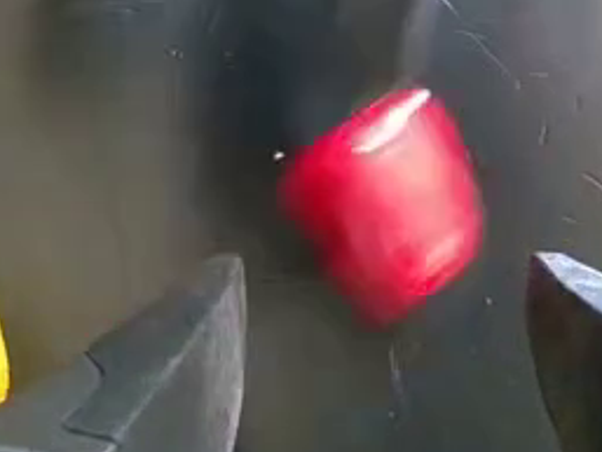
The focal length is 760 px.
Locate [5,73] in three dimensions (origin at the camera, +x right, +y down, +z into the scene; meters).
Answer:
(-0.065, -0.034, 0.167)

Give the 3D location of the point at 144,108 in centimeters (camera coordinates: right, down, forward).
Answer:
(-3.4, -2.6, 16.6)

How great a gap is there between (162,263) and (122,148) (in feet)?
0.091

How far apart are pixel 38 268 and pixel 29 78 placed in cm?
4.5

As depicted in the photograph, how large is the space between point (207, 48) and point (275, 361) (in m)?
0.075

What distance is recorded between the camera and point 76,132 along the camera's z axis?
0.163m

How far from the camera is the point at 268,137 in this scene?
0.545 ft

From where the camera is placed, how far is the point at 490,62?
18.0 cm

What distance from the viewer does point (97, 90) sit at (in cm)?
16.8

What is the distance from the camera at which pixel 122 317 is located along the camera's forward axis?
147mm

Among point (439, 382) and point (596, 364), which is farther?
point (439, 382)

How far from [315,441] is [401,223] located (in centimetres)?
4.4

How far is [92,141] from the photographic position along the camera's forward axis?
0.162m

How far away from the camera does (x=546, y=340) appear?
0.098 m

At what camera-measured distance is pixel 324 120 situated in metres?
0.169

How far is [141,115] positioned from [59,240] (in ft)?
0.107

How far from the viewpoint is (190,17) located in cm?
17.8

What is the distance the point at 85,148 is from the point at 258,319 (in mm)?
52

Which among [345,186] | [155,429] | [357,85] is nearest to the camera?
[155,429]

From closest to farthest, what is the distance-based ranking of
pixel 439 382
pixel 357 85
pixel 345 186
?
pixel 345 186, pixel 439 382, pixel 357 85

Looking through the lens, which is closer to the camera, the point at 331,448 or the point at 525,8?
the point at 331,448

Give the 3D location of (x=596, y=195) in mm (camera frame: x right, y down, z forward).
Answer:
(66, -7, 166)

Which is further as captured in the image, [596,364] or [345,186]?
[345,186]
